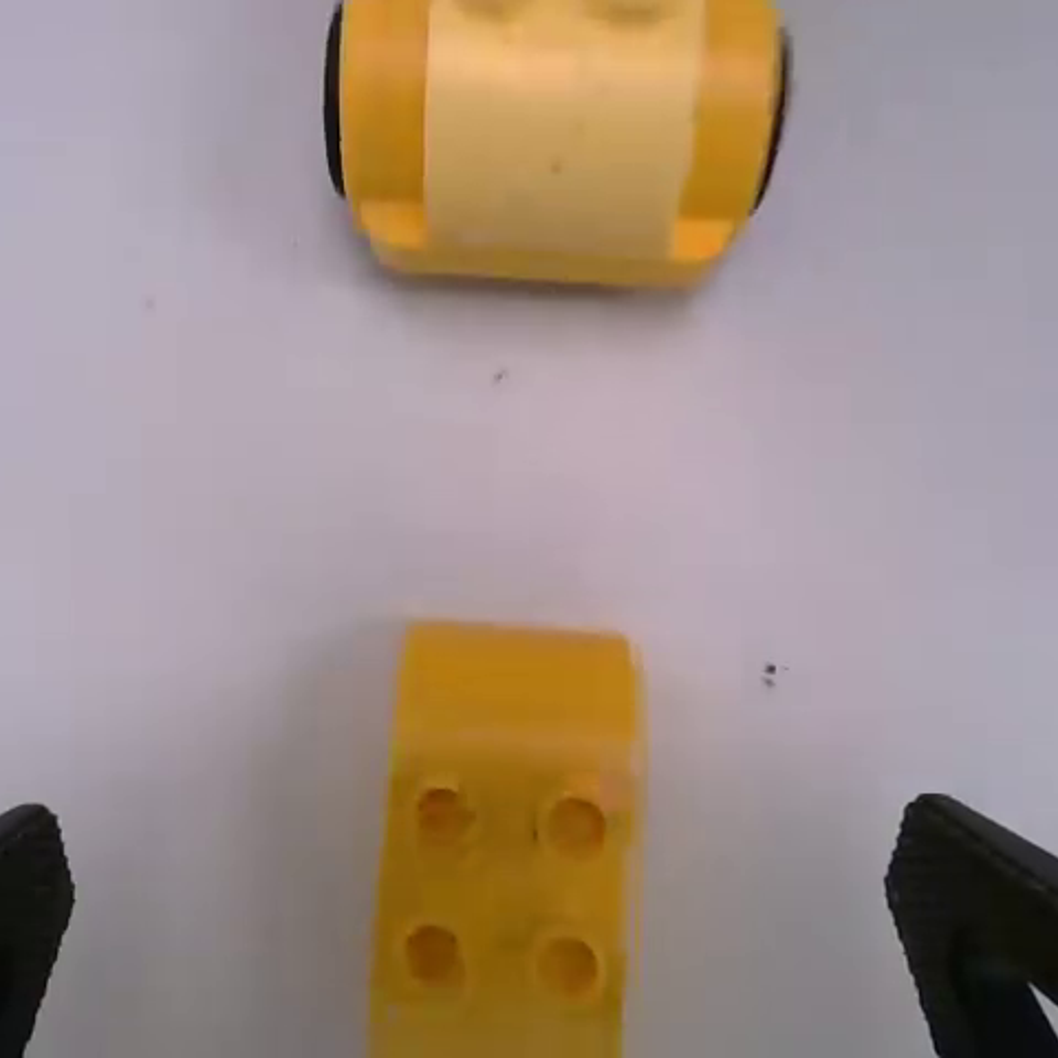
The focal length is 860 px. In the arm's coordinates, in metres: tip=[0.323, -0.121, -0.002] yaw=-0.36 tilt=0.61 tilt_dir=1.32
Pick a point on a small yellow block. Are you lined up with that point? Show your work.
Small yellow block: at (514, 882)
Where the gripper would land if lowered vertically: (488, 831)
Gap right in the image: about 0.003 m
Gap up in the image: about -0.006 m
Image right, in the arm's axes = (cos(yaw), sin(yaw)) = (cos(-0.36), sin(-0.36)) = (0.936, -0.352)
Image up, in the arm's axes = (-sin(yaw), cos(yaw)) = (0.352, 0.936)
Move = gap right * image right + gap up * image up = 0.003 * (0.936, -0.352) + (-0.006) * (0.352, 0.936) = (0.001, -0.007) m
Target = tip + move = (0.323, -0.121) + (0.001, -0.007) = (0.324, -0.128) m
Distance to move = sqrt(0.001^2 + (-0.007)^2) = 0.007 m
Lined up (within 0.02 m)? 0.007 < 0.02, so yes
